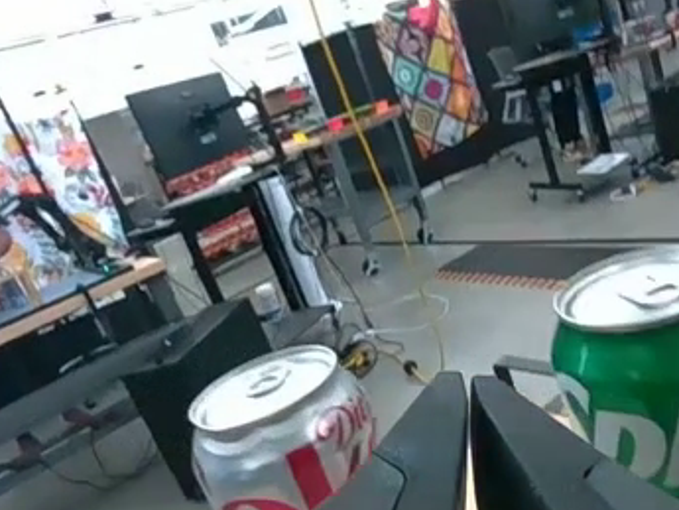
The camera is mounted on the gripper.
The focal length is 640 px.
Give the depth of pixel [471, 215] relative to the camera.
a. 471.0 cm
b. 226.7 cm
a. 471.0 cm
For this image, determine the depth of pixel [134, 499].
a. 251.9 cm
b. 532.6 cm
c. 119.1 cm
a. 251.9 cm
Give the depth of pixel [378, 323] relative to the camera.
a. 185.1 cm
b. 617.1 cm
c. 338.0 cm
c. 338.0 cm
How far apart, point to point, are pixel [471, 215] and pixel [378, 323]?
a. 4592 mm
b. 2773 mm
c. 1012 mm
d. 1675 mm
d. 1675 mm
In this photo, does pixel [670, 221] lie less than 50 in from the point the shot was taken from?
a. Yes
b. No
b. No
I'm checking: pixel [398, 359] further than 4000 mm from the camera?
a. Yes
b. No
b. No
